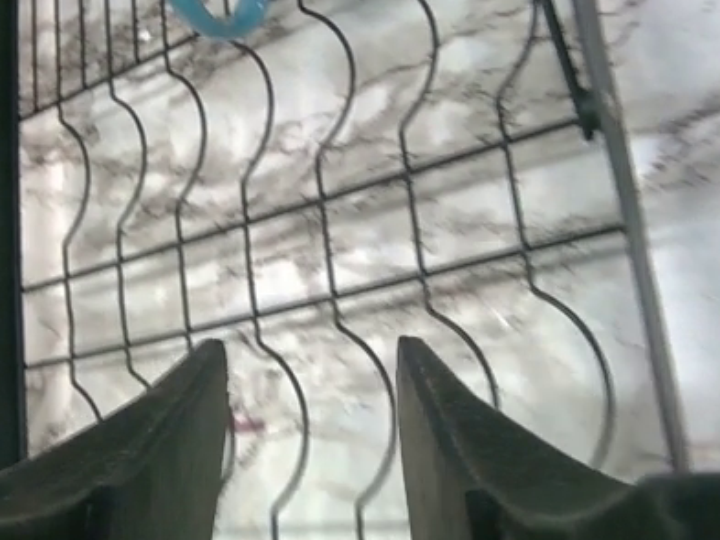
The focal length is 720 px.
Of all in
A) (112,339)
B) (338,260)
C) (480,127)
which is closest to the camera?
(480,127)

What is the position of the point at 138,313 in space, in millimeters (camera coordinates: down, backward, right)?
(21, -337, -105)

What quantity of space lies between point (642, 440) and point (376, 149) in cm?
14.2

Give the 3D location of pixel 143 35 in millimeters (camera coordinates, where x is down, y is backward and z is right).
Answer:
(-118, -357, -109)

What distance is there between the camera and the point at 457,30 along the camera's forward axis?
0.895ft

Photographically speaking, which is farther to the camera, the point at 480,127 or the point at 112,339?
the point at 112,339

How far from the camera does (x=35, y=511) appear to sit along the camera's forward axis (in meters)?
0.07

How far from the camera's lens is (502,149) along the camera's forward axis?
25.8 centimetres

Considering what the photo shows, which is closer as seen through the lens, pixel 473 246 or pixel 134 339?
pixel 473 246

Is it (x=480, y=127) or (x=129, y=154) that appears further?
(x=129, y=154)

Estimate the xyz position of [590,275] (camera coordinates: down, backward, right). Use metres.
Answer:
(0.002, -0.238, 0.076)

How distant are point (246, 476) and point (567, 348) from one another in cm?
14.1

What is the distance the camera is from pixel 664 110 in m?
0.23

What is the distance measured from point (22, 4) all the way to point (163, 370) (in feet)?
0.81

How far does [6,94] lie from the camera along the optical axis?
0.35m

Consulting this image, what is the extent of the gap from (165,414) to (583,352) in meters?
0.17

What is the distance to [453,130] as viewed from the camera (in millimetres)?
268

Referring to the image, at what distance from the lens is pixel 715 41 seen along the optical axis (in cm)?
22.8

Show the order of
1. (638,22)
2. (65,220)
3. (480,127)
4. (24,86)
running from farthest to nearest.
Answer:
(24,86)
(65,220)
(480,127)
(638,22)

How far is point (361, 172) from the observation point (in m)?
0.29

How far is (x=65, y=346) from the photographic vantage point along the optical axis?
359mm

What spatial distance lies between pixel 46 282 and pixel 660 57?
279mm

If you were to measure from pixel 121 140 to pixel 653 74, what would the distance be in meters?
0.25
